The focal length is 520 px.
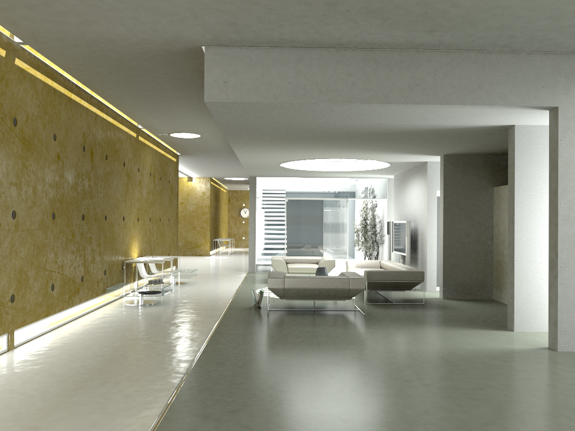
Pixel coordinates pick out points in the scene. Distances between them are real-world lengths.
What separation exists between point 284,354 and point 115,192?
5068 mm

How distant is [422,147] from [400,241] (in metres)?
3.70

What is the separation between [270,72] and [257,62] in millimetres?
178

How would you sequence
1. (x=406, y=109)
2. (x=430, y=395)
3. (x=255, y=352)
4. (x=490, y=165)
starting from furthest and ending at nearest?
(x=490, y=165) > (x=406, y=109) > (x=255, y=352) > (x=430, y=395)

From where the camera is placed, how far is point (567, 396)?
4202 millimetres

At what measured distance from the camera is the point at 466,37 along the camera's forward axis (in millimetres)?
5335

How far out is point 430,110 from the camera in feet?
19.7

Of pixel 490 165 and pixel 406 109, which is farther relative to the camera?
pixel 490 165

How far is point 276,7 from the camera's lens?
465cm

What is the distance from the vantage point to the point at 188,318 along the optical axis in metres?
7.52

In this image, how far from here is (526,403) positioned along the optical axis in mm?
4042

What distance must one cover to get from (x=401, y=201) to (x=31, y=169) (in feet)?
29.9

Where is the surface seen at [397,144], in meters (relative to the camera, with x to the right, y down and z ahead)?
(1.81, -1.17, 8.59)

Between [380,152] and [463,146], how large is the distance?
4.96 feet

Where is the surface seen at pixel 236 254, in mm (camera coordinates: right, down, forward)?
(-2303, 1747, 23636)

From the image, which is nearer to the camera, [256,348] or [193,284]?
[256,348]

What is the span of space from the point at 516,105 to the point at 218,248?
2083cm

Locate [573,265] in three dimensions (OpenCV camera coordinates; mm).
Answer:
(3152, 555, 5733)

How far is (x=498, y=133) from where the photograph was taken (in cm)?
746

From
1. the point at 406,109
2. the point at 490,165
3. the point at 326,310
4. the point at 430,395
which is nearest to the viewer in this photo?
the point at 430,395

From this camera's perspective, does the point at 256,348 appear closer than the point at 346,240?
Yes

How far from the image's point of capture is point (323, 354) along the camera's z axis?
5.50 meters

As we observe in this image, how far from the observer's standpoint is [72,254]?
726 cm
